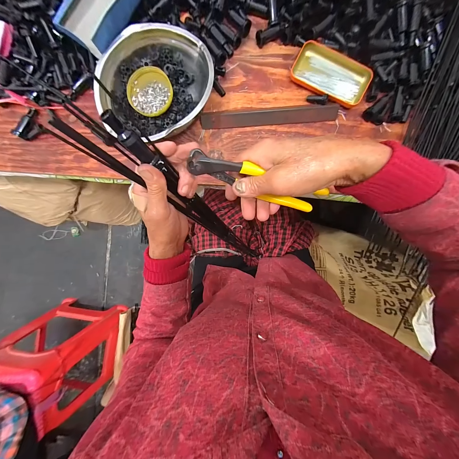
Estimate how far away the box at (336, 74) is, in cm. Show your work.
Edges: (296, 57), (366, 92)
True size ≈ 15.0 cm
Size in the image = sqrt((366 - 296)^2 + (92 - 57)^2) = 78 px
Focal length ≈ 200 px
Depth = focal length * true size / size in the image = 200 * 15.0 / 78 = 38.5 cm
